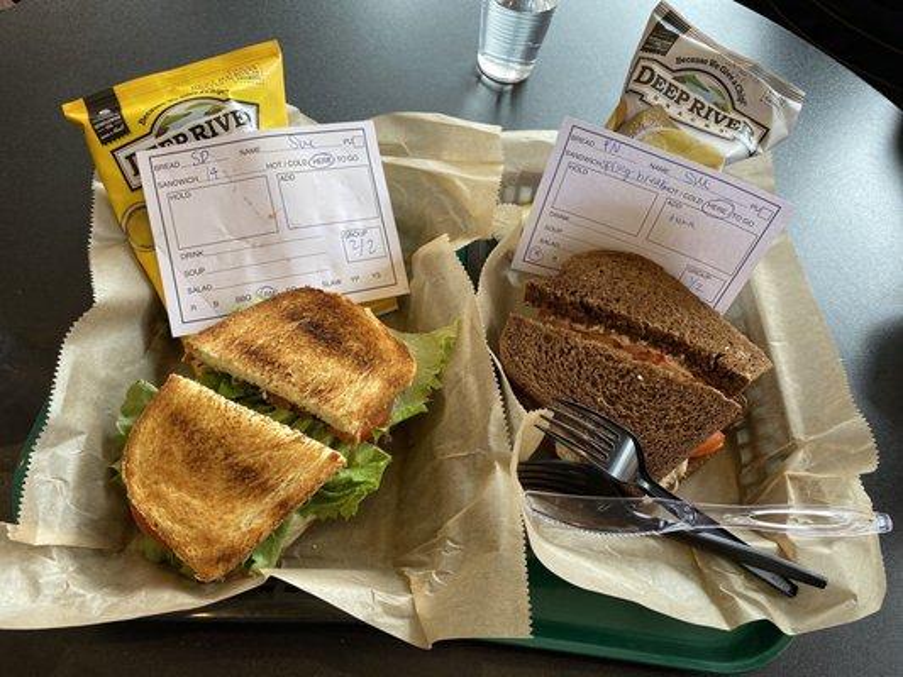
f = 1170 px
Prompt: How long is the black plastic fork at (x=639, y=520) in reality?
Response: 6.7 inches

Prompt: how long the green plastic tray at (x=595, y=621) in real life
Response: 15.6 inches

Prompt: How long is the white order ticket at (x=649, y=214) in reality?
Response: 5.4 inches

